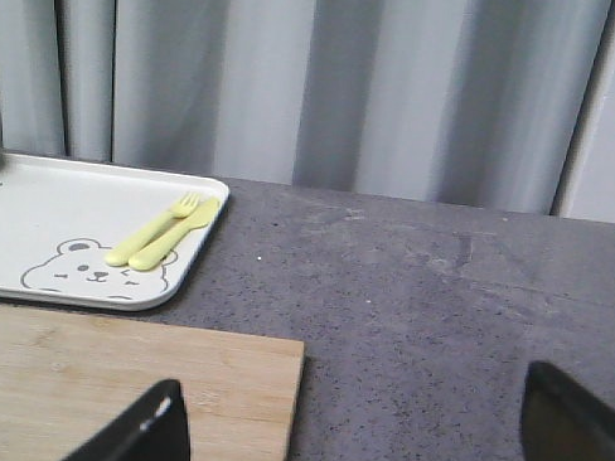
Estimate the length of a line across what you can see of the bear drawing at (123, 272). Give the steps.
Actual size: about 10.3 cm
Endpoints: (46, 261), (165, 279)
Size in pixels = sqrt((165 - 46)^2 + (279 - 261)^2) = 120 px
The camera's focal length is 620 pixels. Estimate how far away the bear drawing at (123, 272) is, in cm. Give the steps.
Depth = focal length * actual size / size in pixels = 620 * 10.3 / 120 = 53.2 cm
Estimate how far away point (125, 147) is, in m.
0.761
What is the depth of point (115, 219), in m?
0.617
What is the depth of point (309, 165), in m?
0.767
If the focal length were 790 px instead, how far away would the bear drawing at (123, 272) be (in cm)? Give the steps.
Depth = focal length * actual size / size in pixels = 790 * 10.3 / 120 = 67.8 cm
